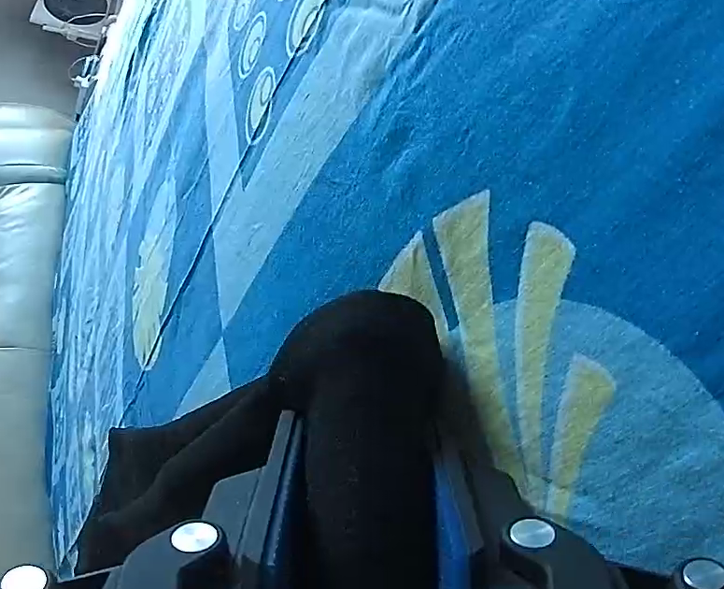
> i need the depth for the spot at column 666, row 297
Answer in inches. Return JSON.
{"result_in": 3}
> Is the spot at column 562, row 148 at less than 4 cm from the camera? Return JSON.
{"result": false}
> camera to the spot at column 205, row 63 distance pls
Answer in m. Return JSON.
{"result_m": 0.35}
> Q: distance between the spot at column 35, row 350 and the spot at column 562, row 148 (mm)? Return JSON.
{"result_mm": 1495}
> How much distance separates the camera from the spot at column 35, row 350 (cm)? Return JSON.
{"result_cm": 130}
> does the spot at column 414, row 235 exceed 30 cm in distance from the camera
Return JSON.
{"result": false}
